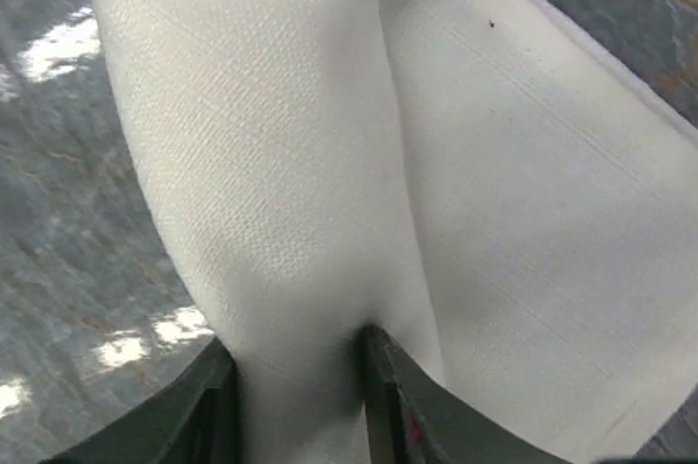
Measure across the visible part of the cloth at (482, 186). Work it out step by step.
True size ≈ 11.6 cm
Opposite edges: (176, 265), (694, 132)
Size in pixels = √((694 - 176)² + (265 - 132)²) = 535 px
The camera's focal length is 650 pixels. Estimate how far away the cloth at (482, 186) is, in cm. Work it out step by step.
Distance = focal length · true size / size in pixels = 650 · 11.6 / 535 = 14.1 cm
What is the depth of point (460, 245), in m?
0.150
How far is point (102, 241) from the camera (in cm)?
16.2
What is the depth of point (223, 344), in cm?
13.1
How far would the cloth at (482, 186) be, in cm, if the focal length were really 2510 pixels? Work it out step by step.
Distance = focal length · true size / size in pixels = 2510 · 11.6 / 535 = 54.4 cm
